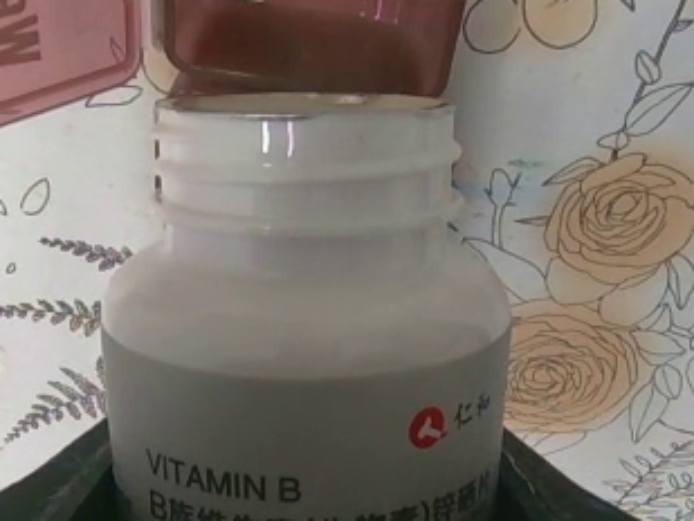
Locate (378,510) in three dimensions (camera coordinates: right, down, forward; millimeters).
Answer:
(3, 27, 93)

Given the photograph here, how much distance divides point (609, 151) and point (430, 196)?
6.5 cm

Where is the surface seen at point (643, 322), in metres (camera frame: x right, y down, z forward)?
(0.058, 0.012, 0.174)

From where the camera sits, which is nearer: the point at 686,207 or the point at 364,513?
the point at 364,513

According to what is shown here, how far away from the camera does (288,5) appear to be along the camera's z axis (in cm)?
12.4

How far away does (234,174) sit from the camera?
0.09 meters

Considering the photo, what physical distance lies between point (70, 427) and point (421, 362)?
141mm

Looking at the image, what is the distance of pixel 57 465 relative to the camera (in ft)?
0.37

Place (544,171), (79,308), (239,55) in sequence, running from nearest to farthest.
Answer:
(239,55)
(544,171)
(79,308)

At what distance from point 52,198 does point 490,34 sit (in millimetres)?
84

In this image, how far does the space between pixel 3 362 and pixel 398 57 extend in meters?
0.12

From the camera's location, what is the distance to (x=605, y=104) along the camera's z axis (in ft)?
0.47

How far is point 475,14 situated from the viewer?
13.6cm

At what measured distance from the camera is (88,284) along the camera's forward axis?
177 mm

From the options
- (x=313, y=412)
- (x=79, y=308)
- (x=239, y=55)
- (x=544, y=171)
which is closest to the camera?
(x=313, y=412)

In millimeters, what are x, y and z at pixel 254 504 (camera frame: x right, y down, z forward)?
(-10, 26, 91)

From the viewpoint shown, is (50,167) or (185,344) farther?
(50,167)

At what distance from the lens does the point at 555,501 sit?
0.10m

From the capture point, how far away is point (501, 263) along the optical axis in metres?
0.17

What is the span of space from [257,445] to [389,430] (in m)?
0.01

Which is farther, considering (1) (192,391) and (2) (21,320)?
(2) (21,320)

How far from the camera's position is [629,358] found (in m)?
0.18
